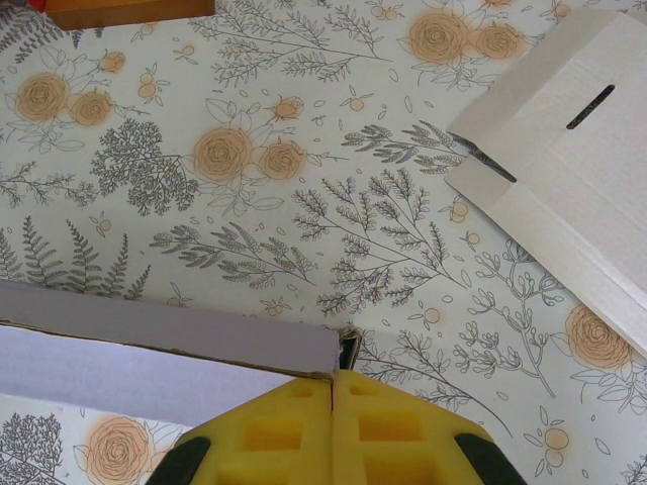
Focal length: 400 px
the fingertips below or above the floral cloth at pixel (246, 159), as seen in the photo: below
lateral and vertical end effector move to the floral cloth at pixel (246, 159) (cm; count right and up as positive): -5.4, +1.0
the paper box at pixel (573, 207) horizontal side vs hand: right
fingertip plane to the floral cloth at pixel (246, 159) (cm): 19.7
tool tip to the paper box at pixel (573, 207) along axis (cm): 14.3
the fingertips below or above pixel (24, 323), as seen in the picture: below
